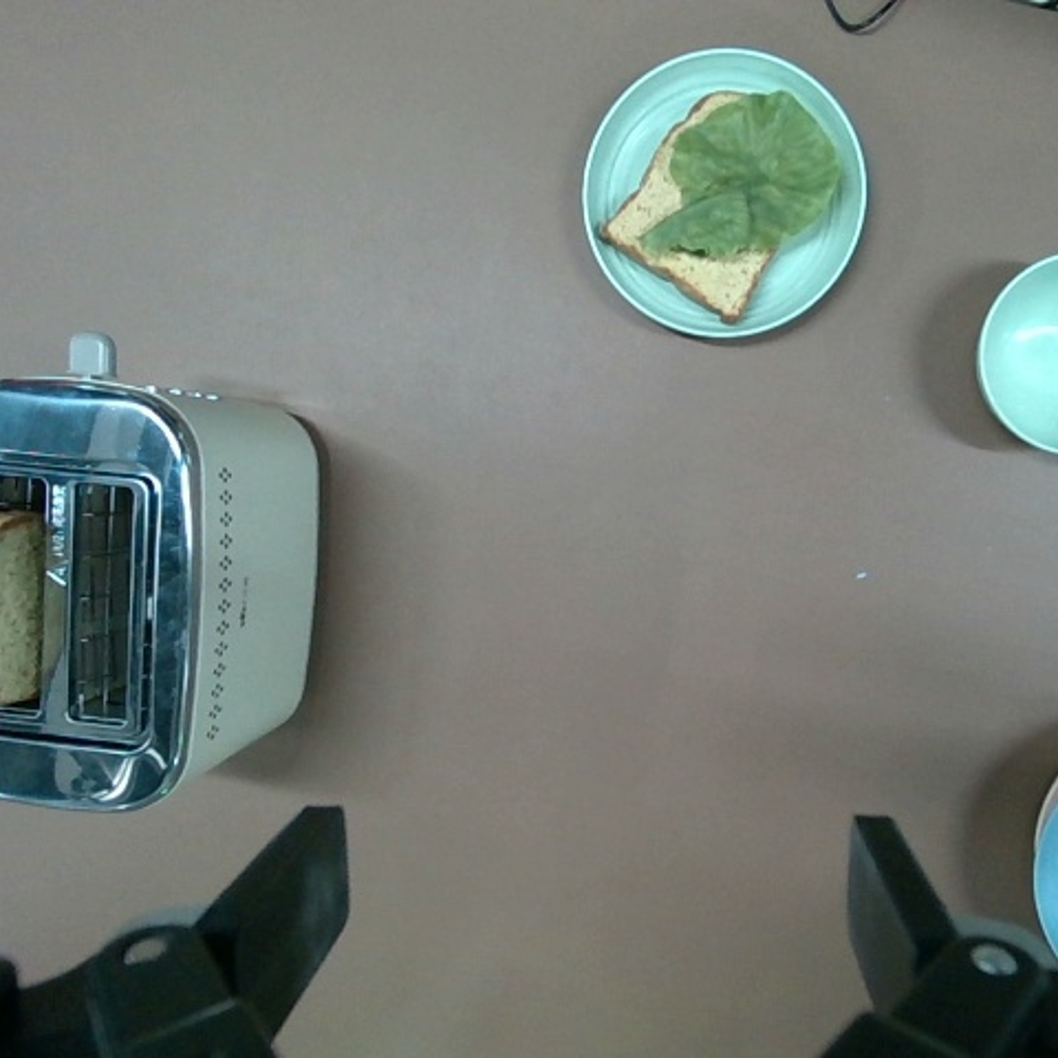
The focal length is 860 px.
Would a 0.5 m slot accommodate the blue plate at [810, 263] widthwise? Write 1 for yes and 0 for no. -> 1
